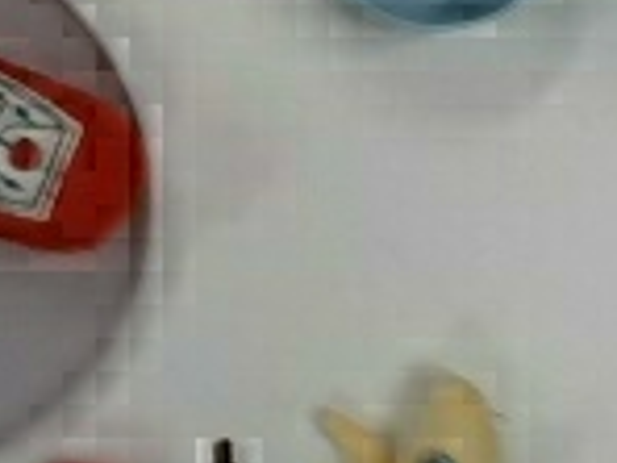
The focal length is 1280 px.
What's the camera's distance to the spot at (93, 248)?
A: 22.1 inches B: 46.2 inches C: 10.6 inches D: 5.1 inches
A
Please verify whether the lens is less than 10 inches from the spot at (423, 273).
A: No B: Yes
A
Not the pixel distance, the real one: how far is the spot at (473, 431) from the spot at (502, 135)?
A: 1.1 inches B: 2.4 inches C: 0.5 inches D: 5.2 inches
D
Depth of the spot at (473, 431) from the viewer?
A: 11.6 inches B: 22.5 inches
B
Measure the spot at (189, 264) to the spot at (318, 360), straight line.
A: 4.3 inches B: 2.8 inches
B
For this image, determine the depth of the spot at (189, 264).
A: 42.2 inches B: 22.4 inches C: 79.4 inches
B
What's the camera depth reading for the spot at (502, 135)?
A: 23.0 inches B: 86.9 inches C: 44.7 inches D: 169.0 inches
A
